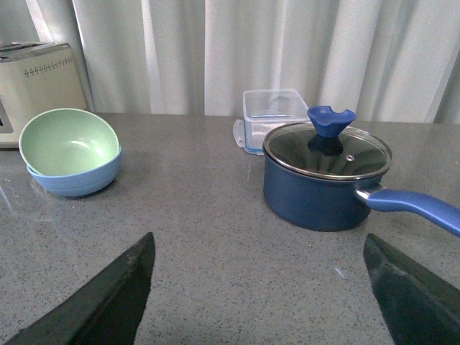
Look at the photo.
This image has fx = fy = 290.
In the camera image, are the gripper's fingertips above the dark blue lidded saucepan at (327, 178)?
no
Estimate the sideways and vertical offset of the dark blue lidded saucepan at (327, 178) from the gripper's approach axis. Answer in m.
right: 0.105 m, down: 0.100 m
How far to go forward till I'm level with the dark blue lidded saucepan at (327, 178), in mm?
213 mm
